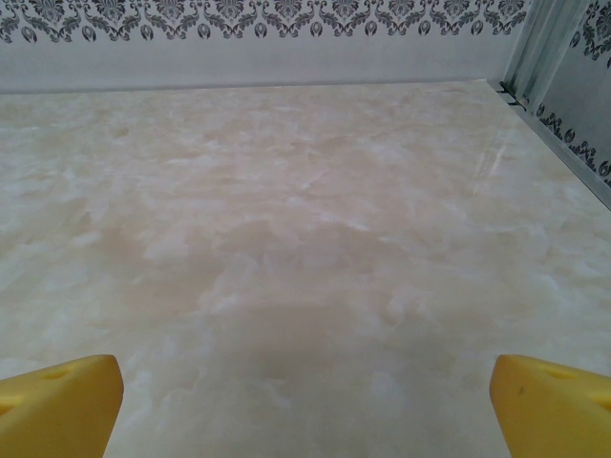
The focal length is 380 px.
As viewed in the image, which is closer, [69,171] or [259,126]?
[69,171]

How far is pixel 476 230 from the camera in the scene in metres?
0.251

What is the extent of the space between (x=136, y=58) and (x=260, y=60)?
0.134m

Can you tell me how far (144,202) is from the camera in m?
0.266

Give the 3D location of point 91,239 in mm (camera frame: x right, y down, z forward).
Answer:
(-138, 4, 241)

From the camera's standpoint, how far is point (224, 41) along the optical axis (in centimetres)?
40.5

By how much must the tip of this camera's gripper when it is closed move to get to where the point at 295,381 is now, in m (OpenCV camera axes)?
(-0.005, 0.035, 0.084)

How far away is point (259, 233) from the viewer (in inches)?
9.69

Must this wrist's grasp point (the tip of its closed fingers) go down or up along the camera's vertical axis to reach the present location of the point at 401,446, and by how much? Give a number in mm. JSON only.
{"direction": "down", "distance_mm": 55}

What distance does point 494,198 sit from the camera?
0.274 meters

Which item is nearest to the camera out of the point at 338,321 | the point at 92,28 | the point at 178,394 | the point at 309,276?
the point at 178,394

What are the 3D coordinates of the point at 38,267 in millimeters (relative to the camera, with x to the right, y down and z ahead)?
(-161, 21, 224)

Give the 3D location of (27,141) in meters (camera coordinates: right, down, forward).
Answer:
(-0.240, -0.079, 0.320)

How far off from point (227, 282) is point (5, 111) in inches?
12.39

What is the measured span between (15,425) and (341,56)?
43.9cm

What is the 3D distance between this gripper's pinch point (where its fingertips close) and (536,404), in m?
0.050

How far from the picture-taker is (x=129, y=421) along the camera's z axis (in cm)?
16.4

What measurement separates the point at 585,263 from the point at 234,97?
1.079ft

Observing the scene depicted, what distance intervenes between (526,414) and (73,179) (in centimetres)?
31.3

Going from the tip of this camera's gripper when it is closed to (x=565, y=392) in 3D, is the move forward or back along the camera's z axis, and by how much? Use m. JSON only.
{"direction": "back", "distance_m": 0.023}

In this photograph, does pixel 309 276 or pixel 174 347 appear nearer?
pixel 174 347

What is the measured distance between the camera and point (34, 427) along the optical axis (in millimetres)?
65

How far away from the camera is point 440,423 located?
165 millimetres

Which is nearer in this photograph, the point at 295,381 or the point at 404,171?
the point at 295,381

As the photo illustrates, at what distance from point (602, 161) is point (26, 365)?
1.577 feet

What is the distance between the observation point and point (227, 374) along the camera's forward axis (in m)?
0.180

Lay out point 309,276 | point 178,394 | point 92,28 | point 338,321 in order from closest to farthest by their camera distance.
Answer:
point 178,394, point 338,321, point 309,276, point 92,28
